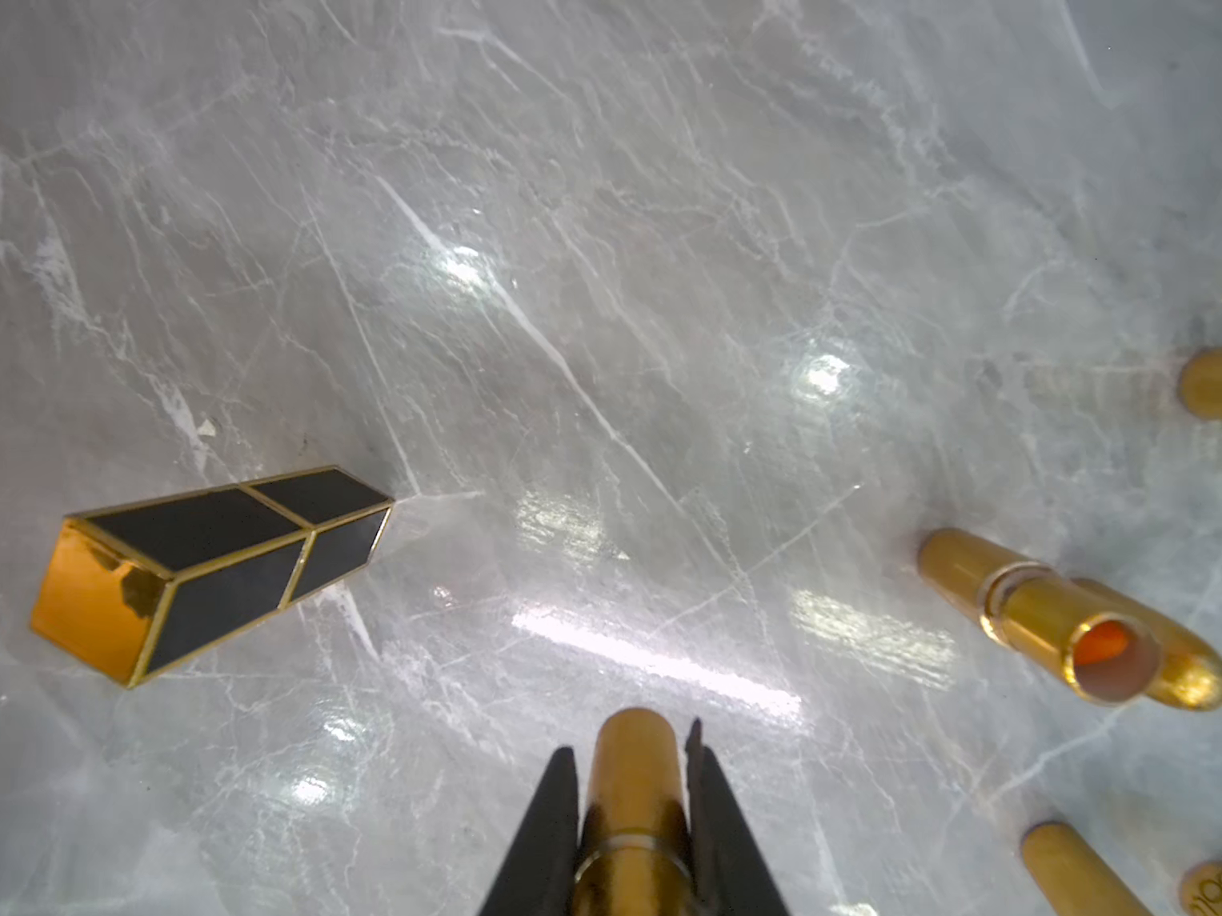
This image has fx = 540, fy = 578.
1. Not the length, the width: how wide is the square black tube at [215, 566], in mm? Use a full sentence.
The width of the square black tube at [215, 566] is 30 mm.
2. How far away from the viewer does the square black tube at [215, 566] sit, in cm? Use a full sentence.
The range from the camera to the square black tube at [215, 566] is 10.4 cm.
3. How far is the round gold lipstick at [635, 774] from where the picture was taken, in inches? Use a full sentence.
In camera coordinates, the round gold lipstick at [635, 774] has a depth of 3.6 in.
